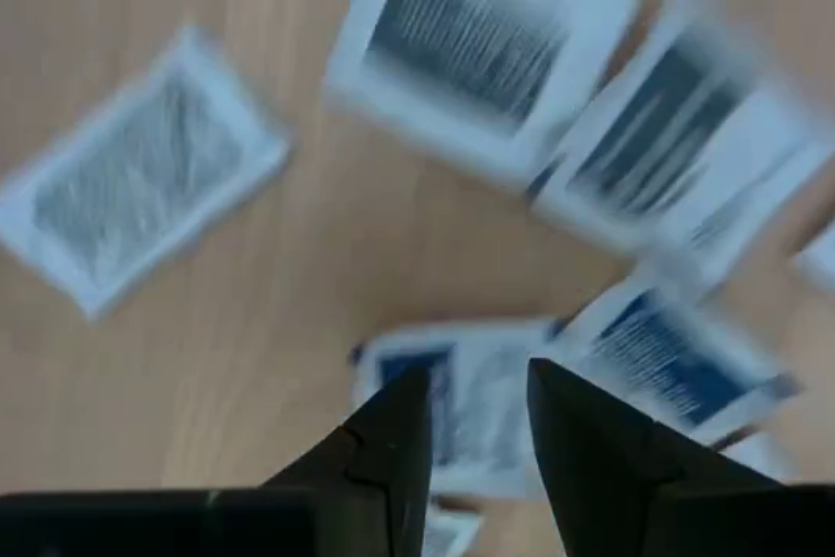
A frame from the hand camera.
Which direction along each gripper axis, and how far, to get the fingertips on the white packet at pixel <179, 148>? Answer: 0.064 meters left, 0.046 meters up, 0.016 meters forward.
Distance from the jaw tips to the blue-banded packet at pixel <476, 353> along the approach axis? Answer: 0.017 meters.
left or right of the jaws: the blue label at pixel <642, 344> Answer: Right.
